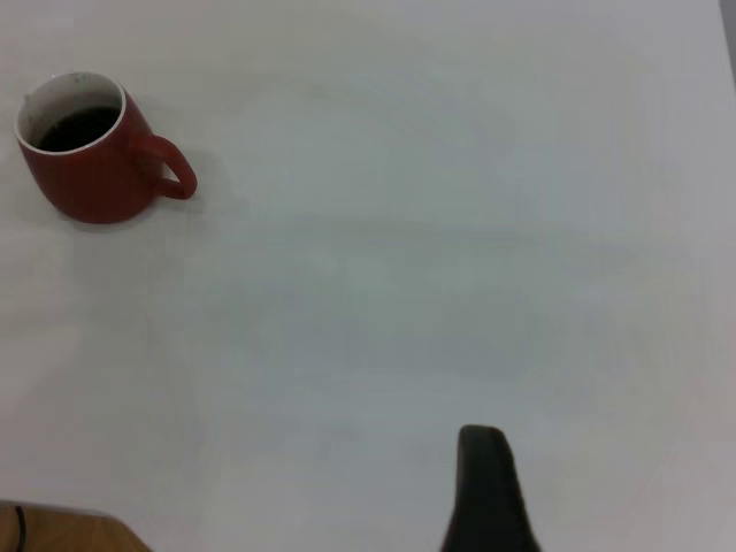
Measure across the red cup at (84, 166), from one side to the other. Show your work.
Physical span ≈ 10.2 cm
Edges: (48, 200), (142, 115)
Span in pixels = √((142 − 48)² + (200 − 115)²) = 127 px
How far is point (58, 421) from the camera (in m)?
0.486
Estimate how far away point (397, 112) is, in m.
0.631
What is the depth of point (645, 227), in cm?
57.0
